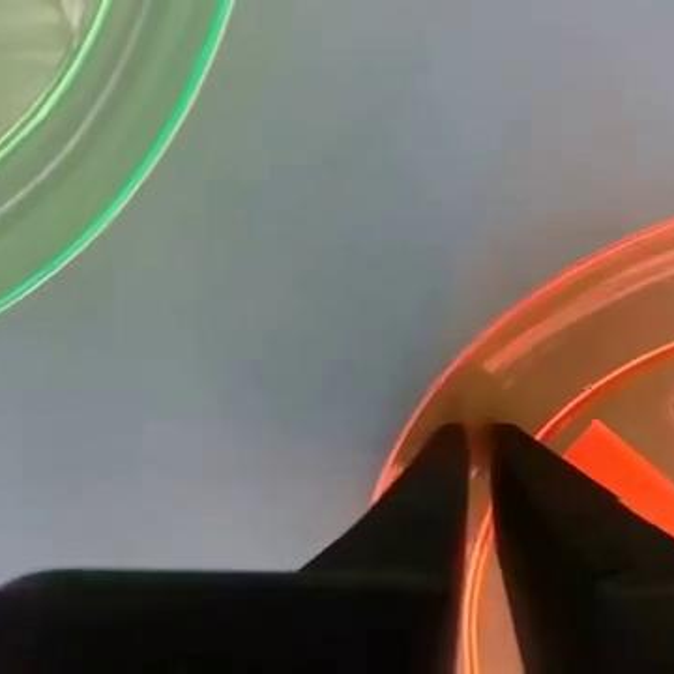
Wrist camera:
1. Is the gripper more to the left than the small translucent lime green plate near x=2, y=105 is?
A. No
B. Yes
A.
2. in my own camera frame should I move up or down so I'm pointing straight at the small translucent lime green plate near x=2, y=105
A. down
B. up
B.
